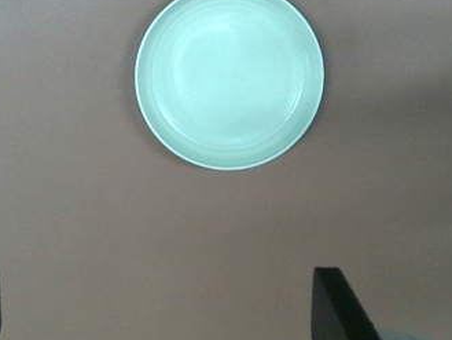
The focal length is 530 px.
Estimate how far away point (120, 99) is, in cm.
54.9
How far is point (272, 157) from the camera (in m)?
0.540
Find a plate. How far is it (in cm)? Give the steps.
Pixel: (230, 58)
Edge pixels: (135, 76), (323, 76)
Span in pixels = 323 - 135 = 188 px
True span ~ 18.6 cm
Depth = focal length * true span / span in pixels = 530 * 18.6 / 188 = 52.4 cm
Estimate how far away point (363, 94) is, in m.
0.539
